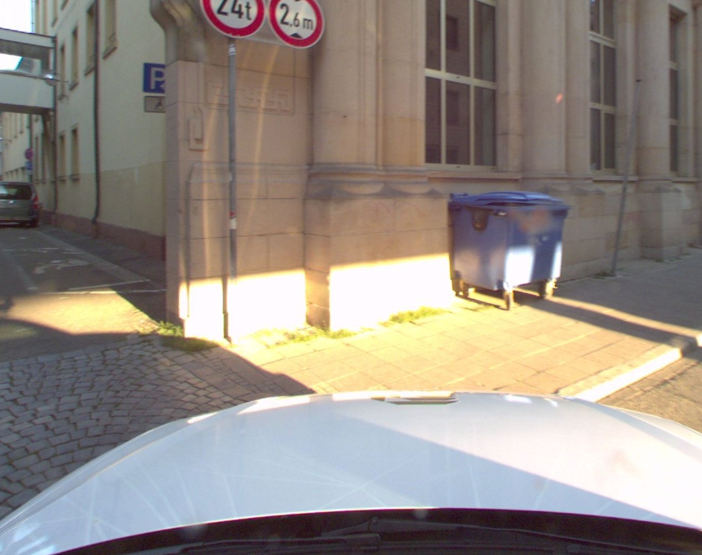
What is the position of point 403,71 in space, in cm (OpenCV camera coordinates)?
(59, -226, 551)

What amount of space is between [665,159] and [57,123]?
20.2 meters

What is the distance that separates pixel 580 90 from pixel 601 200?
177 cm

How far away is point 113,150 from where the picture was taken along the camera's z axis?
42.0 feet

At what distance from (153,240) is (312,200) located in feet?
18.5

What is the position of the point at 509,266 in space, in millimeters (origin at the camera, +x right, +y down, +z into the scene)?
(1872, -122, 5968)

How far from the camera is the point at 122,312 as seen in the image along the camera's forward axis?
634 centimetres

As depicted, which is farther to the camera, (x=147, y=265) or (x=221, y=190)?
(x=147, y=265)

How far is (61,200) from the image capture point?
2001cm

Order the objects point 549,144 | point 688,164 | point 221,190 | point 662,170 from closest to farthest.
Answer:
point 221,190 < point 549,144 < point 662,170 < point 688,164

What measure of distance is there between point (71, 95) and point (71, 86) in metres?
0.33

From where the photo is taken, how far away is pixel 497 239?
5986 millimetres

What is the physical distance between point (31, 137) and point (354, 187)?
27577mm

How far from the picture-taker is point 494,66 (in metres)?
7.35

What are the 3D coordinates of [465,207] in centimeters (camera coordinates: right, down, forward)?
(143, -85, 625)

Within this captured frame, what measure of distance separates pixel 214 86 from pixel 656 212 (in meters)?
8.45

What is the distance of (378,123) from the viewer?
5.54 meters

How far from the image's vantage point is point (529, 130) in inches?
290

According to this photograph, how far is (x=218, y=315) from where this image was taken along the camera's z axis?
16.7 feet

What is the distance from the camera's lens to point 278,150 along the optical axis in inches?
211

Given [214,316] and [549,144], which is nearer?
[214,316]

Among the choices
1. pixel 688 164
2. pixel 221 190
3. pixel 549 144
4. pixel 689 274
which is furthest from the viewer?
pixel 688 164
